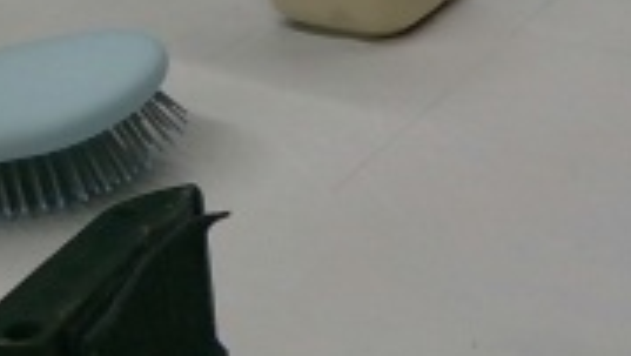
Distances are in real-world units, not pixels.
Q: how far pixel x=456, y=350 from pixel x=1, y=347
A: 14.1 centimeters
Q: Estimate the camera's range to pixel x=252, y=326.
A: 21.3 centimeters
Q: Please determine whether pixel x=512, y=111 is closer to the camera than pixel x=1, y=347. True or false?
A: false
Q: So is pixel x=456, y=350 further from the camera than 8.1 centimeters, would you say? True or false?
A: true
